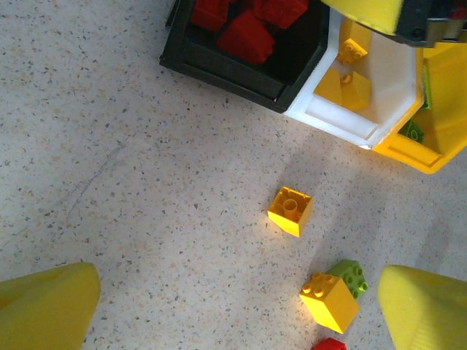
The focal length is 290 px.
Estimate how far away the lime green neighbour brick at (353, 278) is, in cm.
28.3
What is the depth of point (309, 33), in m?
0.245
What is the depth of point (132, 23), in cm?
24.1
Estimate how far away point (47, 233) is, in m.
0.191
